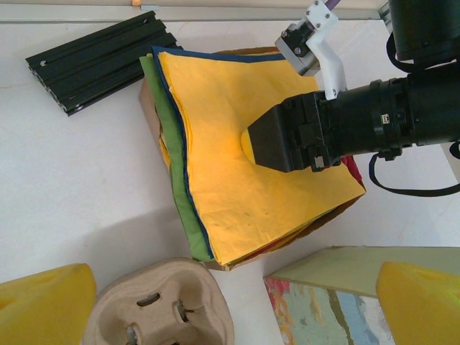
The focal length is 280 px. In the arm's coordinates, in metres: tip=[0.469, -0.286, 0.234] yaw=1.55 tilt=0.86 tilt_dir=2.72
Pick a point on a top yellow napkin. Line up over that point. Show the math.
Top yellow napkin: at (249, 205)
Where the gripper would land: (157, 272)
Offset right in the picture ≈ 0.084 m
Offset up in the picture ≈ 0.061 m
Picture right, in the arm's axes = (cos(yaw), sin(yaw)) = (cos(1.55), sin(1.55)) = (0.021, 1.000)
Picture up, in the arm's axes = (-sin(yaw), cos(yaw)) = (-1.000, 0.021)
Move = offset right × picture right + offset up × picture up = 0.084 × (0.021, 1.000) + 0.061 × (-1.000, 0.021) = (-0.059, 0.085) m
Goal = tip + move = (0.469, -0.286) + (-0.059, 0.085) = (0.410, -0.201) m
Length of the move = √((-0.059)² + 0.085²) = 0.103 m
Lined up to begin with (within 0.02 m)? 0.103 ≥ 0.02, so no
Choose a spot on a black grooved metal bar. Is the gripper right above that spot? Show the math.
Black grooved metal bar: at (82, 71)
Where the gripper would land: (157, 272)
Offset right in the picture ≈ -0.082 m
Offset up in the picture ≈ 0.192 m
Picture right, in the arm's axes = (cos(yaw), sin(yaw)) = (cos(1.55), sin(1.55)) = (0.021, 1.000)
Picture up, in the arm's axes = (-sin(yaw), cos(yaw)) = (-1.000, 0.021)
Move = offset right × picture right + offset up × picture up = -0.082 × (0.021, 1.000) + 0.192 × (-1.000, 0.021) = (-0.194, -0.078) m
Goal = tip + move = (0.469, -0.286) + (-0.194, -0.078) = (0.275, -0.364) m
Length of the move = √((-0.194)² + (-0.078)²) = 0.209 m
Lined up (within 0.02 m)? 0.209 ≥ 0.02, so no
